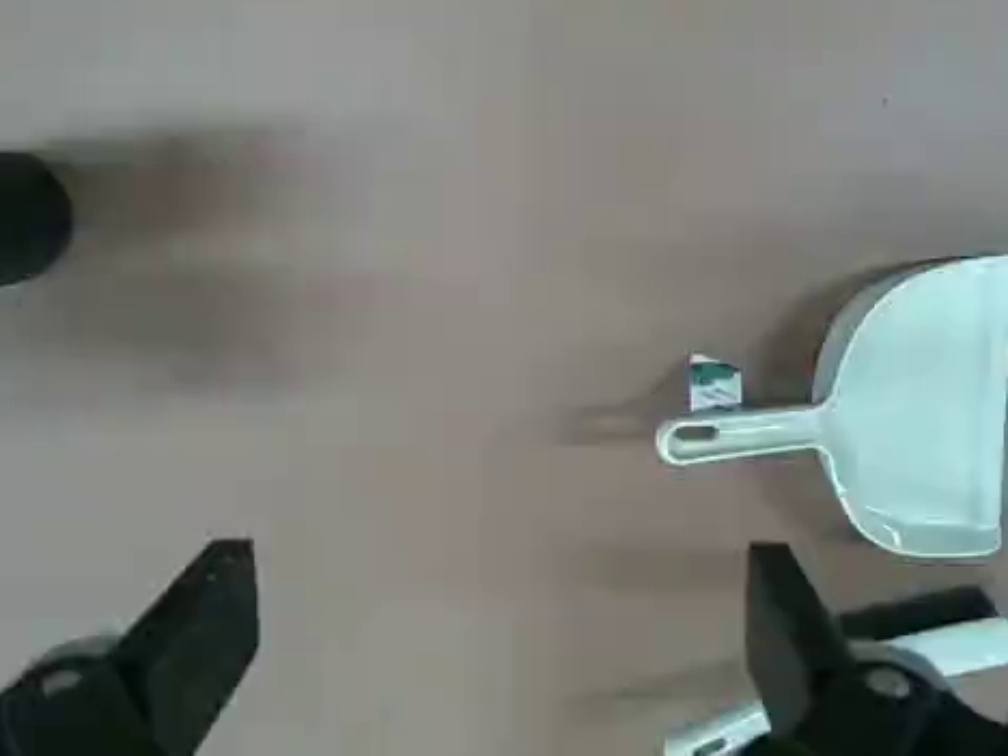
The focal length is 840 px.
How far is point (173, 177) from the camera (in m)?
0.61
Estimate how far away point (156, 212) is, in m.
0.61
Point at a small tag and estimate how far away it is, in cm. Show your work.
Location: (714, 386)
Edges: (688, 383), (742, 383)
Size in the image = 742 − 688 = 54 px
Actual size ≈ 4.1 cm
Depth = focal length × actual size ÷ size in the image = 840 × 4.1 ÷ 54 = 63.8 cm
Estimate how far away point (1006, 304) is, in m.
0.64
